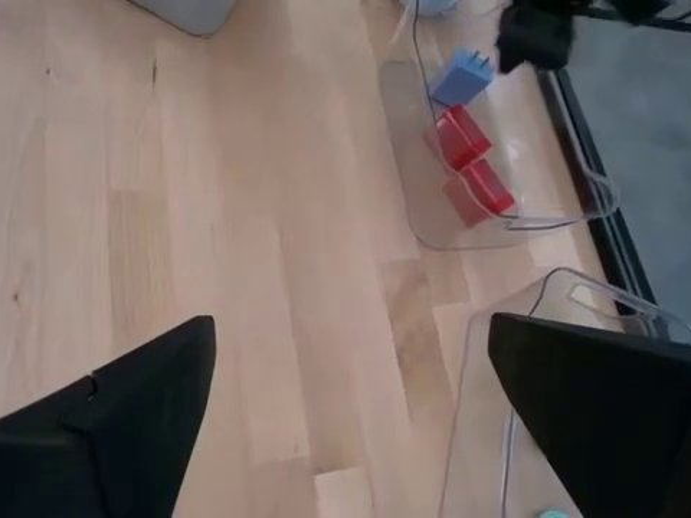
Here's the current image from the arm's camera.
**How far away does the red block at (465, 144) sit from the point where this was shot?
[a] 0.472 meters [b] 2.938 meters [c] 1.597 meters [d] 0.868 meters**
a

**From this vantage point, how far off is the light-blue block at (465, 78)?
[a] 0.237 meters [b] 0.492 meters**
b

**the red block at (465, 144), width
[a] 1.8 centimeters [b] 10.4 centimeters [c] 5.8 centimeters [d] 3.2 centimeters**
c

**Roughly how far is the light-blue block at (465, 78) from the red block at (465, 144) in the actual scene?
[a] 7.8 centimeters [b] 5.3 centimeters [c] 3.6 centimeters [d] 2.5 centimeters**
a

